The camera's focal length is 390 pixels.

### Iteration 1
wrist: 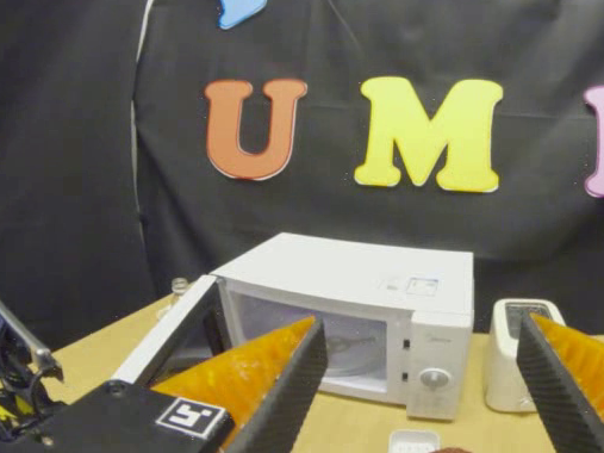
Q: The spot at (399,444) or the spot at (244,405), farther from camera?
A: the spot at (399,444)
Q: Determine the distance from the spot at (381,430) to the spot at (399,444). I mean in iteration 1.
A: roughly 0.048 m

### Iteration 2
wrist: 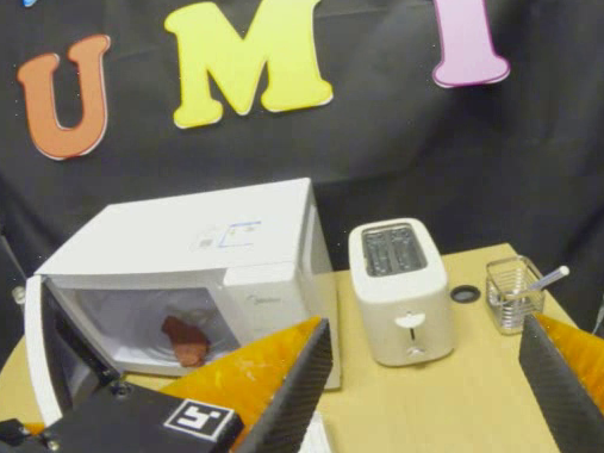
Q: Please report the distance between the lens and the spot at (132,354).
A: roughly 0.572 m
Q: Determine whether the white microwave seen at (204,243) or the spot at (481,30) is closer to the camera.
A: the white microwave seen at (204,243)
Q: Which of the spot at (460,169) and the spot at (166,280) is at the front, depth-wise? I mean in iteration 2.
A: the spot at (166,280)
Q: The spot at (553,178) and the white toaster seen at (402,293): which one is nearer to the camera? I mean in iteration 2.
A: the white toaster seen at (402,293)

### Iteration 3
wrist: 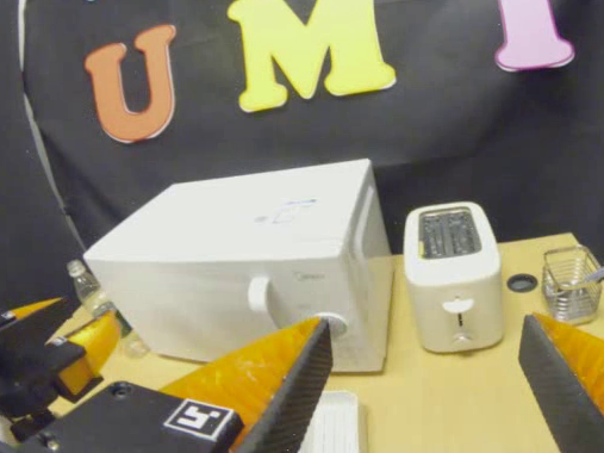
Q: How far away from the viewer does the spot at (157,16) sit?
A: roughly 0.763 m
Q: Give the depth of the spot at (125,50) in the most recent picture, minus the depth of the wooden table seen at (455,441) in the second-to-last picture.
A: 0.462 m
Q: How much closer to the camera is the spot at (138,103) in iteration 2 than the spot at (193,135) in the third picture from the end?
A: 0.330 m
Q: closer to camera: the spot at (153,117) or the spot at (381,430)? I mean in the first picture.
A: the spot at (381,430)
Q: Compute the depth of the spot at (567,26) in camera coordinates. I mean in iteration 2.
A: roughly 0.585 m
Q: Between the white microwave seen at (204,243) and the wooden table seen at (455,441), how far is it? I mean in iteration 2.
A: roughly 0.414 m
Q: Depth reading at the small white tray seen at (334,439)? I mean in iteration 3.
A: roughly 0.403 m
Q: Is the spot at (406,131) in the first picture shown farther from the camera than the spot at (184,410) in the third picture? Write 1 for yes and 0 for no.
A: 1
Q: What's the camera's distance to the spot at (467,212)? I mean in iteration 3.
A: roughly 0.562 m
